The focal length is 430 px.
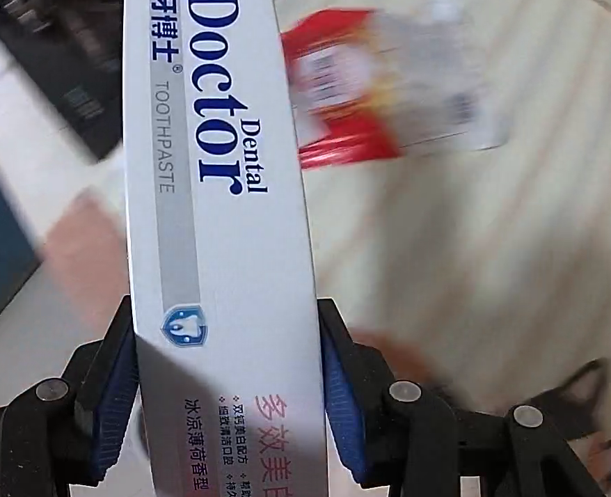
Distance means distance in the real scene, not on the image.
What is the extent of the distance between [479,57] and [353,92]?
4.91 inches

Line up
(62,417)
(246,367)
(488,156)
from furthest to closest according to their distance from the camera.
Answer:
(488,156), (246,367), (62,417)

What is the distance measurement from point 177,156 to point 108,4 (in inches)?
15.55

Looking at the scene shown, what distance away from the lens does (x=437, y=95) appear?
1.038 ft

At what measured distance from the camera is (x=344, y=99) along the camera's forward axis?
1.044 ft

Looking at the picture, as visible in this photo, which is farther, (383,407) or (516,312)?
(516,312)

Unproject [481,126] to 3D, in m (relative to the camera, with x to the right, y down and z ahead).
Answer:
(0.139, -0.089, 0.302)

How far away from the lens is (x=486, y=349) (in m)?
0.257

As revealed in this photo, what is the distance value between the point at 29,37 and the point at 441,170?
592mm

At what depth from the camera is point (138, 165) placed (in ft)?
0.330

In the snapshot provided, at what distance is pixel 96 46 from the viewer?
0.423 m

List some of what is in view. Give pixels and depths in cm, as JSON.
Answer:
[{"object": "toothpaste box", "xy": [216, 159], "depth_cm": 10.4}]

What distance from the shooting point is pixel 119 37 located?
0.430 meters

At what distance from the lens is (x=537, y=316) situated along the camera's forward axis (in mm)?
255

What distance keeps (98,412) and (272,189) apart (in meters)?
0.066

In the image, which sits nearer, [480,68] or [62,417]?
[62,417]

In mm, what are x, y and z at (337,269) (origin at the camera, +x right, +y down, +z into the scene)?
(22, 15, 292)

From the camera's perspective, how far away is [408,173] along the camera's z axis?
1.000 ft
